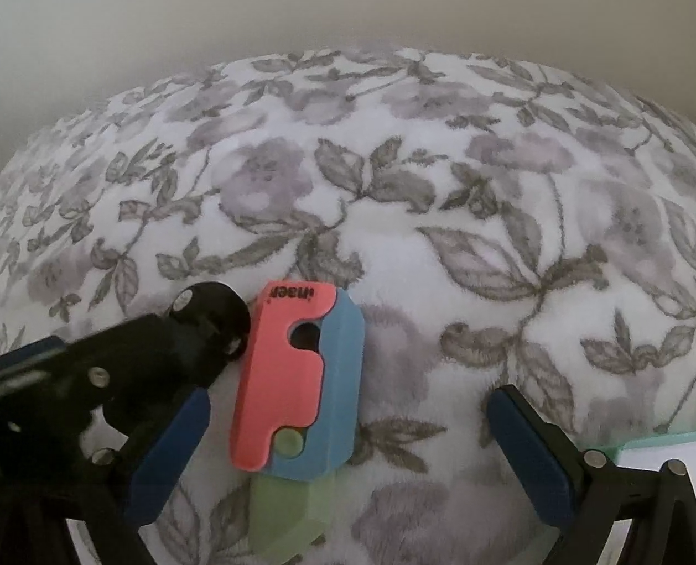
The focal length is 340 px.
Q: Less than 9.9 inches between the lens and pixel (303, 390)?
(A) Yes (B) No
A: (A)
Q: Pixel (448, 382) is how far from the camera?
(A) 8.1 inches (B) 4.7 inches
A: (B)
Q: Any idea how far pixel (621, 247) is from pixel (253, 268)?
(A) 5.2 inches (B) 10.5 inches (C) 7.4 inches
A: (C)
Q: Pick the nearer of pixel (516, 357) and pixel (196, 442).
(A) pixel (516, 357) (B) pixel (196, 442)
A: (B)
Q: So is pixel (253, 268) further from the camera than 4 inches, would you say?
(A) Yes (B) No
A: (A)
